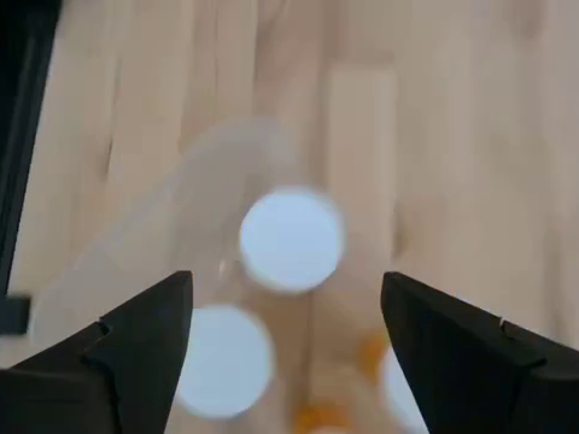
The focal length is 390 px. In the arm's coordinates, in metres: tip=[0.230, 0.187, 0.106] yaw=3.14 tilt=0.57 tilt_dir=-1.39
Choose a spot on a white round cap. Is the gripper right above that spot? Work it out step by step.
White round cap: pixel (291, 230)
Spot straight below the gripper: (296, 291)
Error right in the image ~ -0.002 m
Error up in the image ~ 0.025 m
Image right, in the arm's axes = (cos(yaw), sin(yaw)) = (cos(3.14), sin(3.14)) = (-1.000, 0.002)
Image up, in the arm's axes = (-sin(yaw), cos(yaw)) = (-0.002, -1.000)
Move = error right * image right + error up * image up = -0.002 * (-1.000, 0.002) + 0.025 * (-0.002, -1.000) = (0.002, -0.025) m
Goal = tip + move = (0.230, 0.187) + (0.002, -0.025) = (0.232, 0.162) m
Length of the move = sqrt(0.002**2 + (-0.025)**2) = 0.025 m
Lined up (within 0.02 m)? 0.025 >= 0.02, so no
